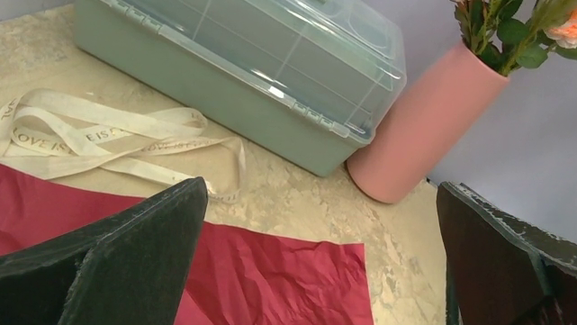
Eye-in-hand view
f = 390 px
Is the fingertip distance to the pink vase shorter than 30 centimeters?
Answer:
no
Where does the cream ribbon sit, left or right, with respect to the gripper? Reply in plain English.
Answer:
Looks like left.
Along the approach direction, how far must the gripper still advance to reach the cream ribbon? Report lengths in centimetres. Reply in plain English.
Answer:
16.6 centimeters forward.
